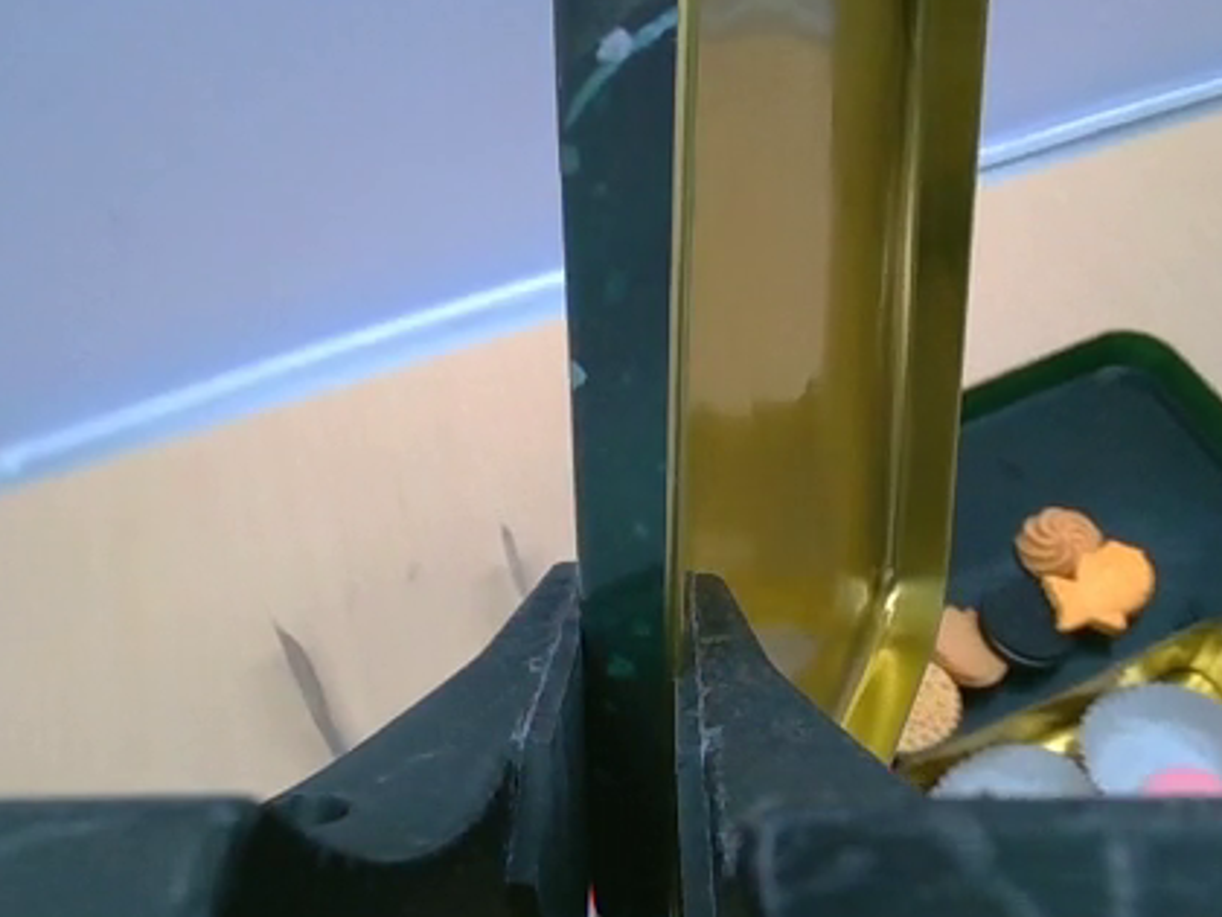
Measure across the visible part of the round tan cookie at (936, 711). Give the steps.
True size ≈ 3.5 cm
Opposite edges: (923, 748), (949, 677)
Size in the image = sqrt((949 - 923)^2 + (748 - 677)^2) = 76 px
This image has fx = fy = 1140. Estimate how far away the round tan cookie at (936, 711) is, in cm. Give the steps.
Depth = focal length * true size / size in the image = 1140 * 3.5 / 76 = 52.5 cm
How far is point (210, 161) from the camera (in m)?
0.60
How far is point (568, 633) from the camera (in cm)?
11.8
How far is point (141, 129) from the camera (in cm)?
57.4
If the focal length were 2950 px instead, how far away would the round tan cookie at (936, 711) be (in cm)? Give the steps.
Depth = focal length * true size / size in the image = 2950 * 3.5 / 76 = 135.9 cm
